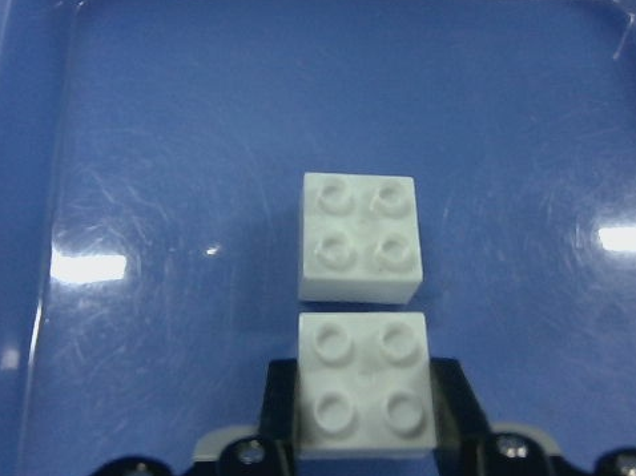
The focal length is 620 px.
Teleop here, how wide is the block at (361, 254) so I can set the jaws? 3.2 centimeters
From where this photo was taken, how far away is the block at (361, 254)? 16.6 centimeters
